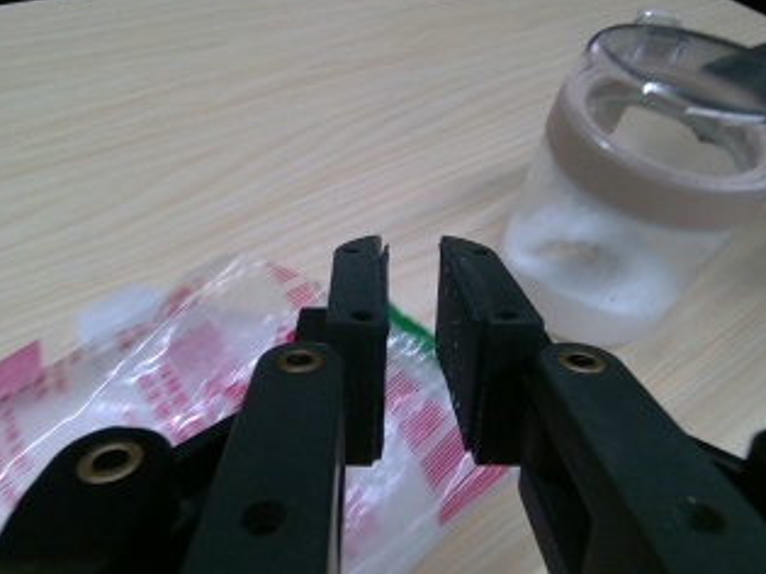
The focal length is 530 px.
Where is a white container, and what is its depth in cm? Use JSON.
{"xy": [684, 122], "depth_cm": 16.3}
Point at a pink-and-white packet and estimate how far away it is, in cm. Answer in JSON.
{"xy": [156, 373], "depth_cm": 15.9}
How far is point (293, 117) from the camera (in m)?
0.32
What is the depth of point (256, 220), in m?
0.26
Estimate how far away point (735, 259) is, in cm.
27.5
